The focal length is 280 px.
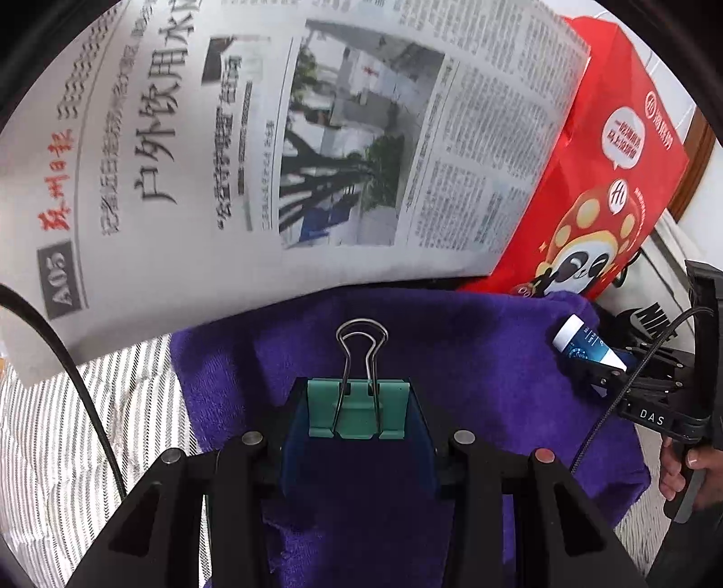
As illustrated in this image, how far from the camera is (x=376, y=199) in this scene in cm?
12.1

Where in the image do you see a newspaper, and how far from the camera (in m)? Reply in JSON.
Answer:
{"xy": [271, 149], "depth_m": 0.090}

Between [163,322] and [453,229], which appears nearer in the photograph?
[163,322]

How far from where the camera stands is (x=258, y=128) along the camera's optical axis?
83mm

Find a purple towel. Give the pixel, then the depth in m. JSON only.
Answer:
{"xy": [475, 362], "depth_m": 0.185}

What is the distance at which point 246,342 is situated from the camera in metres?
0.135

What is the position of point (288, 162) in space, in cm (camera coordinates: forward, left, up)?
(9.6, 2.7, 6.0)

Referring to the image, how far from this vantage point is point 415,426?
0.092 m

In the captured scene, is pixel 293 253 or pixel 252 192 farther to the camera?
pixel 293 253

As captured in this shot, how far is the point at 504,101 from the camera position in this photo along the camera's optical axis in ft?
0.303

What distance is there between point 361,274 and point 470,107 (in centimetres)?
10.3

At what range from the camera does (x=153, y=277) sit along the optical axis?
6.4 centimetres

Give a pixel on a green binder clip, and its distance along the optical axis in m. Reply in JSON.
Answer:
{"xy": [356, 410], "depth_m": 0.108}

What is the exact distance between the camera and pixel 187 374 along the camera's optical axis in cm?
11.0

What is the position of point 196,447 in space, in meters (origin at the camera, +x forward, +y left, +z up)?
(0.120, 0.087, -0.072)

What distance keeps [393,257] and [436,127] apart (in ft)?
0.235

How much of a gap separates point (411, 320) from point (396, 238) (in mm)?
56

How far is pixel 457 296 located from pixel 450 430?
11.5cm

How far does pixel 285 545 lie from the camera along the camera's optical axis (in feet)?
0.302

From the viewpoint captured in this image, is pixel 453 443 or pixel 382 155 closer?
pixel 453 443
